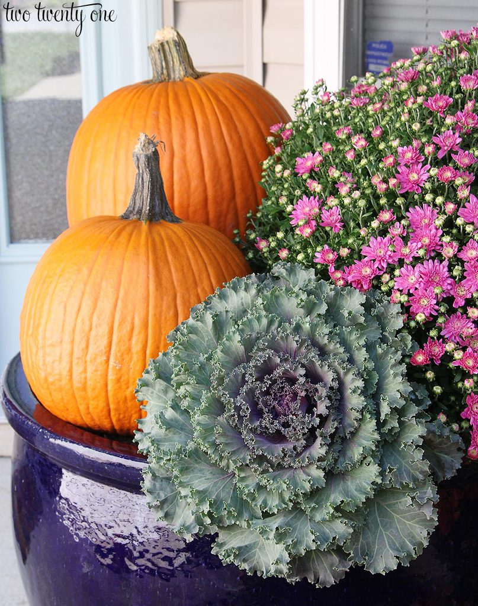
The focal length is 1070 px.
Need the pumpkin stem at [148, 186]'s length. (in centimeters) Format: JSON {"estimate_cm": 10.4}
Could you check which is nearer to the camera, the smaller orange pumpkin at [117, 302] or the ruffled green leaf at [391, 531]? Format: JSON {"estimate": "ruffled green leaf"}
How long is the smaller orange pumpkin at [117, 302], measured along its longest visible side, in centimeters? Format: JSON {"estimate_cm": 32.8}
